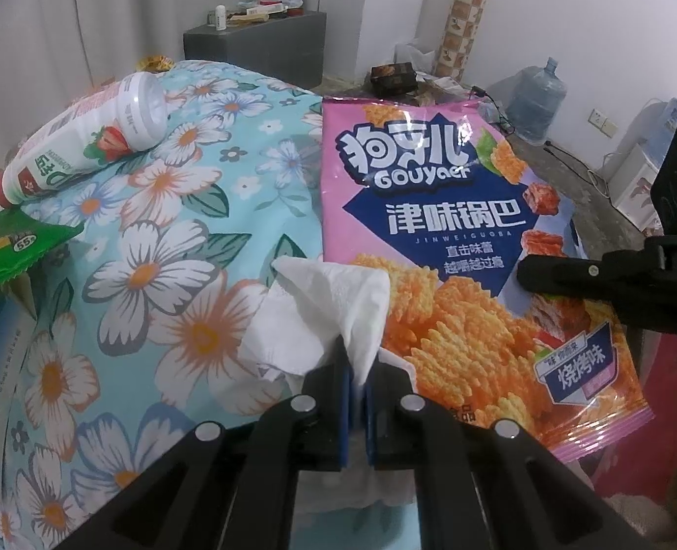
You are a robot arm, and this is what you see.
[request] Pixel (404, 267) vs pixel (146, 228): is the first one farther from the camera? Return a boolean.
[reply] false
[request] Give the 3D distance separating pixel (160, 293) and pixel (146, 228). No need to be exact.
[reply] approximately 0.05 m
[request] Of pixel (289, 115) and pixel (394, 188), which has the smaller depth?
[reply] pixel (394, 188)
